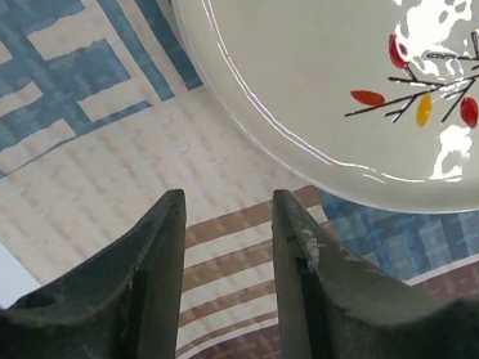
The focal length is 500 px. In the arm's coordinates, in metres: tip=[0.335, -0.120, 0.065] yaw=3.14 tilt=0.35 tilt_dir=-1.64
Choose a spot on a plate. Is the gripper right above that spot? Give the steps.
Plate: at (404, 1)
Going straight down, the gripper lands at: (223, 117)
Offset right in the picture ≈ 0.059 m
Offset up in the picture ≈ 0.046 m
Picture right, in the arm's axes = (cos(yaw), sin(yaw)) = (cos(3.14), sin(3.14)) = (-1.000, 0.002)
Picture up, in the arm's axes = (-sin(yaw), cos(yaw)) = (-0.002, -1.000)
Move = offset right × picture right + offset up × picture up = 0.059 × (-1.000, 0.002) + 0.046 × (-0.002, -1.000) = (-0.059, -0.046) m
New position = tip + move = (0.335, -0.120) + (-0.059, -0.046) = (0.276, -0.166) m
Distance to move = √((-0.059)² + (-0.046)²) = 0.075 m
Lined up (within 0.02 m)? 0.075 ≥ 0.02, so no
